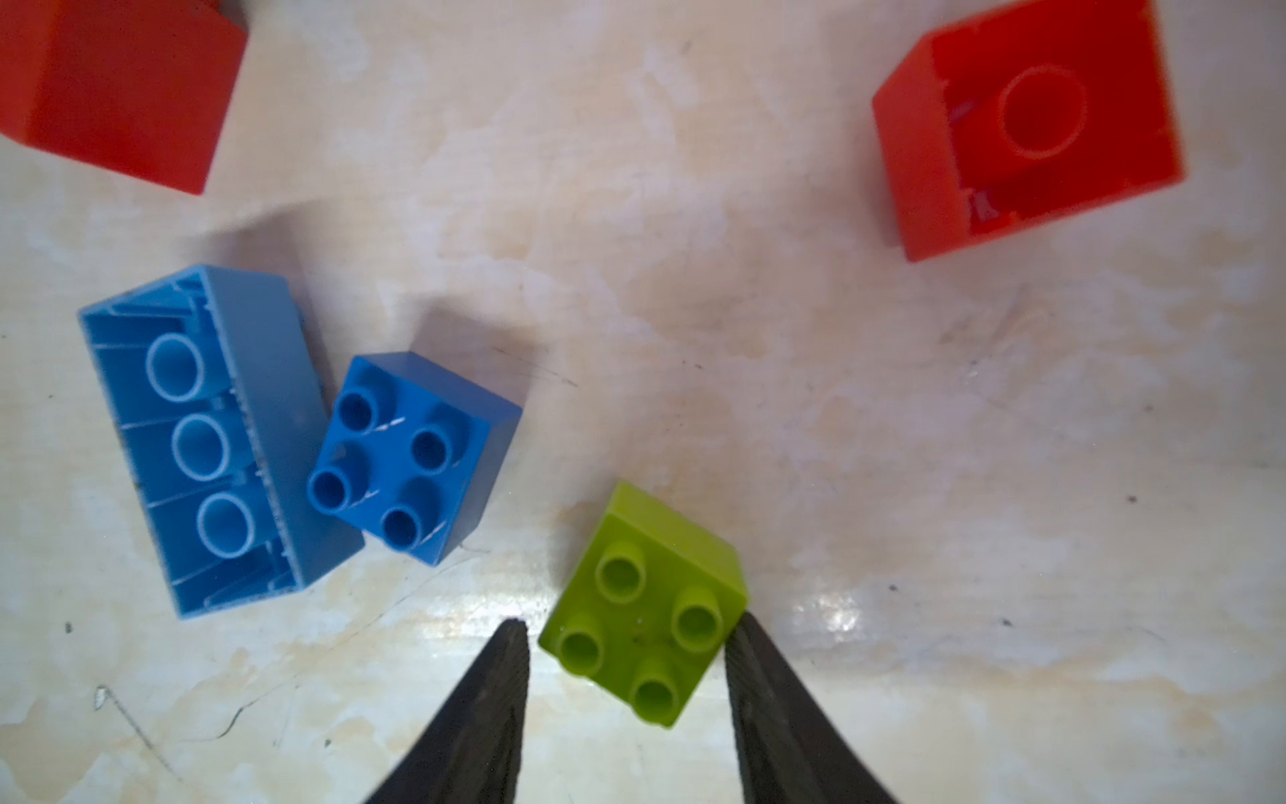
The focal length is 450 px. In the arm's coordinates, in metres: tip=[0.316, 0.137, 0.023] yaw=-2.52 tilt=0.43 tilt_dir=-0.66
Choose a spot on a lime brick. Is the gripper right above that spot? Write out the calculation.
Lime brick: pixel (654, 601)
Where the gripper would land: (629, 643)
Offset right in the picture ≈ 0.006 m
Offset up in the picture ≈ 0.012 m
Picture right, in the arm's axes = (cos(yaw), sin(yaw)) = (cos(-2.52), sin(-2.52)) = (-0.813, -0.582)
Picture up, in the arm's axes = (-sin(yaw), cos(yaw)) = (0.582, -0.813)
Move = offset right × picture right + offset up × picture up = 0.006 × (-0.813, -0.582) + 0.012 × (0.582, -0.813) = (0.002, -0.013) m
Goal = tip + move = (0.316, 0.137) + (0.002, -0.013) = (0.318, 0.124) m
Distance to move = √(0.002² + (-0.013)²) = 0.013 m
Lined up (within 0.02 m)? 0.013 < 0.02, so yes
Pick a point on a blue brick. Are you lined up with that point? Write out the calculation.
Blue brick: pixel (211, 389)
Where the gripper would land: (629, 643)
Offset right in the picture ≈ -0.090 m
Offset up in the picture ≈ 0.050 m
Picture right, in the arm's axes = (cos(yaw), sin(yaw)) = (cos(-2.52), sin(-2.52)) = (-0.813, -0.582)
Picture up, in the arm's axes = (-sin(yaw), cos(yaw)) = (0.582, -0.813)
Move = offset right × picture right + offset up × picture up = -0.090 × (-0.813, -0.582) + 0.050 × (0.582, -0.813) = (0.102, 0.012) m
Goal = tip + move = (0.316, 0.137) + (0.102, 0.012) = (0.418, 0.149) m
Distance to move = √(0.102² + 0.012²) = 0.103 m
Lined up (within 0.02 m)? 0.103 ≥ 0.02, so no
